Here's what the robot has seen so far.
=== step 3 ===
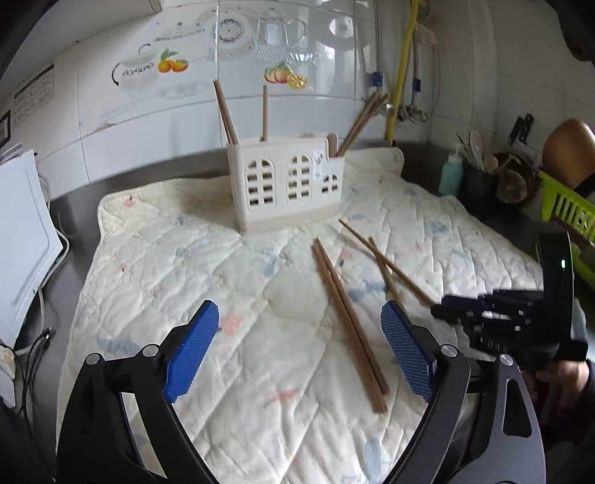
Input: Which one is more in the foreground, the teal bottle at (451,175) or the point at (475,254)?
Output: the point at (475,254)
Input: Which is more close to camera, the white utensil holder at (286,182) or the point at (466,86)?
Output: the white utensil holder at (286,182)
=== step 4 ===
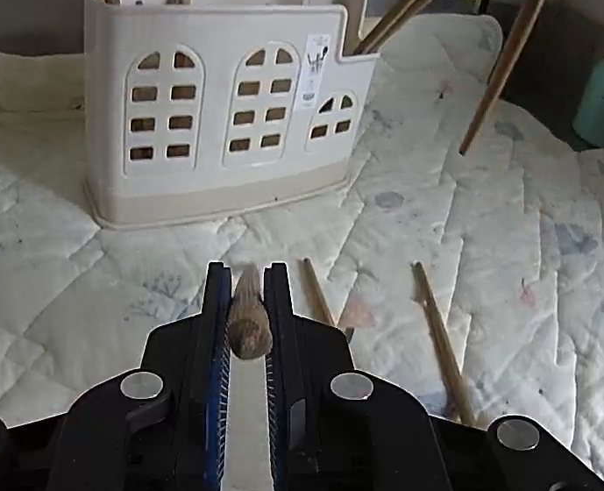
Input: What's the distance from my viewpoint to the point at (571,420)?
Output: approx. 0.27 m
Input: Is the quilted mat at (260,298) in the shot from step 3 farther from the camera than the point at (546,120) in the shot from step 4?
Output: no
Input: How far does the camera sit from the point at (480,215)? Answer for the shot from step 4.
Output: approx. 0.41 m
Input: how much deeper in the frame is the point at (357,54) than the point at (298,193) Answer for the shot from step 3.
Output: approx. 0.06 m
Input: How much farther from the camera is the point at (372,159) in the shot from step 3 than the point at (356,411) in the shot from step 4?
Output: 0.48 m
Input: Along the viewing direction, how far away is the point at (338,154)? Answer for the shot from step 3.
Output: approx. 0.36 m
